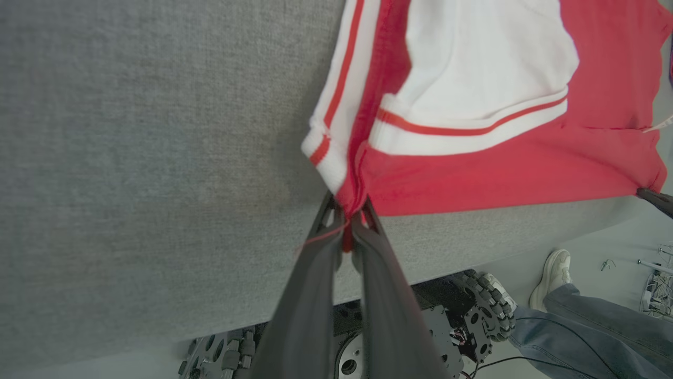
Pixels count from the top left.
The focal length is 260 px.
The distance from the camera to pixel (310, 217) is 12.6 centimeters.
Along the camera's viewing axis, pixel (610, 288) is 113.2 centimeters out.
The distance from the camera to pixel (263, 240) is 11.9 centimeters.
